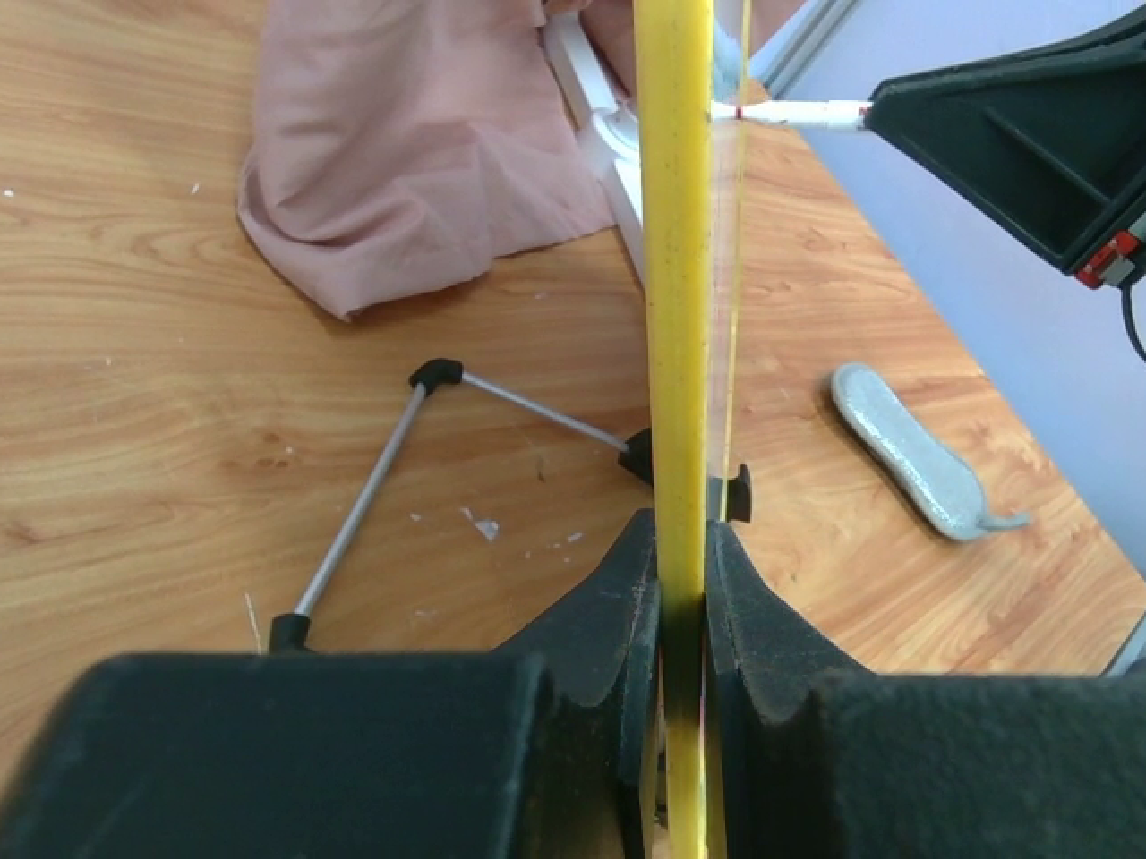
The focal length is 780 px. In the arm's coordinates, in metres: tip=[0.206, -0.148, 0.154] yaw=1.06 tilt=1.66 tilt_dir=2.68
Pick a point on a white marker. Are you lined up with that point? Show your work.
White marker: pixel (801, 115)
Going straight down, the gripper lands at: (409, 788)
Offset right in the picture ≈ 0.021 m
Offset up in the picture ≈ 0.163 m
Picture right, in the arm's axes = (cos(yaw), sin(yaw)) = (cos(1.06), sin(1.06)) = (0.489, 0.872)
Picture up, in the arm's axes = (-sin(yaw), cos(yaw)) = (-0.872, 0.489)
Move = offset right × picture right + offset up × picture up = 0.021 × (0.489, 0.872) + 0.163 × (-0.872, 0.489) = (-0.132, 0.098) m
Target = tip + move = (0.206, -0.148) + (-0.132, 0.098) = (0.074, -0.050) m
Distance to move = √((-0.132)² + 0.098²) = 0.164 m
Lined up (within 0.02 m)? 0.164 ≥ 0.02, so no
